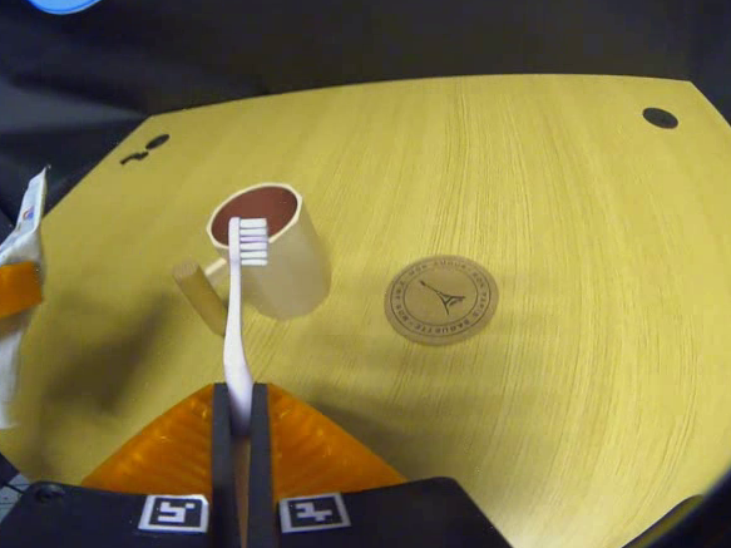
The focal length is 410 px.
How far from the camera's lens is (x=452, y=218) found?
1.271 ft

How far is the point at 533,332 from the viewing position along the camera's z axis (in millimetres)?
286

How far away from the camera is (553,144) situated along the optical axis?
1.387 ft

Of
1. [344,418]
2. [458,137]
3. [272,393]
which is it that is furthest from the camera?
[458,137]

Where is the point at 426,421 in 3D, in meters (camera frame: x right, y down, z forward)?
(0.049, 0.113, 0.260)

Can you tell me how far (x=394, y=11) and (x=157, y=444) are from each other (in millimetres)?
630

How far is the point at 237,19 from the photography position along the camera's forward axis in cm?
50.2

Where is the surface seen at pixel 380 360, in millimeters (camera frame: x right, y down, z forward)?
(14, 73, 301)

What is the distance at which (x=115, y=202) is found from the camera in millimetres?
554

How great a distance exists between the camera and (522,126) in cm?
46.0

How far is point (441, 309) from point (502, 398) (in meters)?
0.098

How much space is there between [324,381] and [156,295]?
229mm

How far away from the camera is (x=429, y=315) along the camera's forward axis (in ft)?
1.050

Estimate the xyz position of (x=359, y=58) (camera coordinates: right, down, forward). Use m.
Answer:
(0.015, -0.389, 0.573)

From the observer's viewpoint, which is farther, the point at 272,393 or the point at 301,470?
the point at 272,393

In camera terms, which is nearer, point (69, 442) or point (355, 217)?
point (69, 442)

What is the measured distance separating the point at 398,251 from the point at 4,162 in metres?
1.053

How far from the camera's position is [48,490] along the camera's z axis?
56 mm

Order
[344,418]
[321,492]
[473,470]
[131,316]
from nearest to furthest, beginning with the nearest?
[321,492], [473,470], [344,418], [131,316]

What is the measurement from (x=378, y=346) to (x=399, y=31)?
51.6cm

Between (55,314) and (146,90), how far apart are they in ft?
1.817

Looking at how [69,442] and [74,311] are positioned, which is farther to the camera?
[74,311]

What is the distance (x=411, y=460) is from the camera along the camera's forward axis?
242 millimetres
